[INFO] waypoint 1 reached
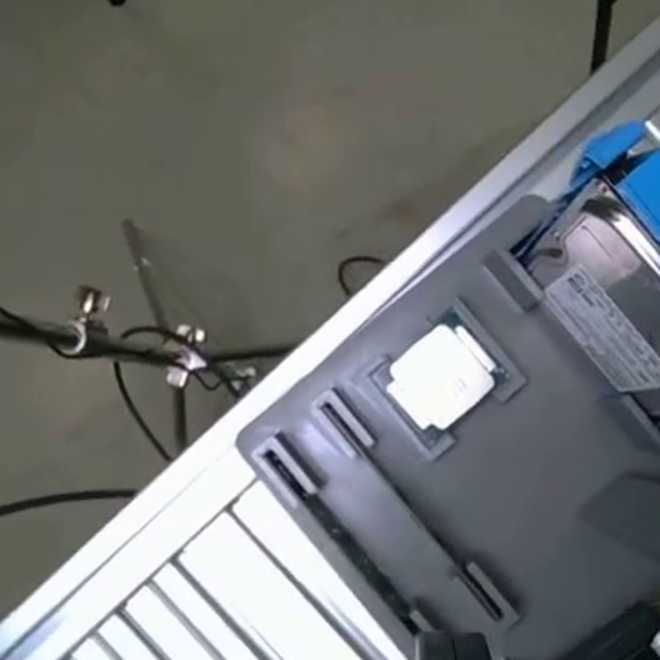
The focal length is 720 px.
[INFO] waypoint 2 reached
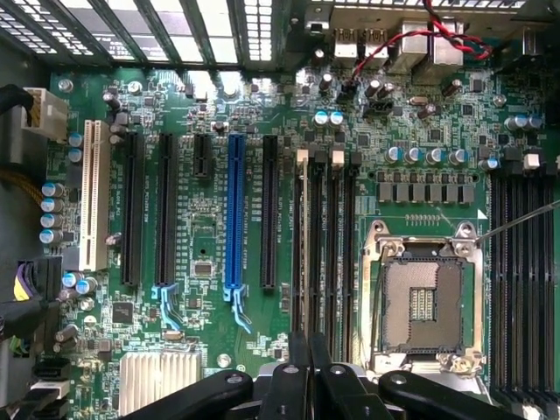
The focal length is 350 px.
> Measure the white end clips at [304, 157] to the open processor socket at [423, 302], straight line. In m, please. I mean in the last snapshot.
0.117 m
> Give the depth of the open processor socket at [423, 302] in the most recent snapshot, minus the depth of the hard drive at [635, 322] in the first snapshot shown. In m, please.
-0.059 m
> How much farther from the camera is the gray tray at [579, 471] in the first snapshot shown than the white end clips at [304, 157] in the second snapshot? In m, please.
0.175 m
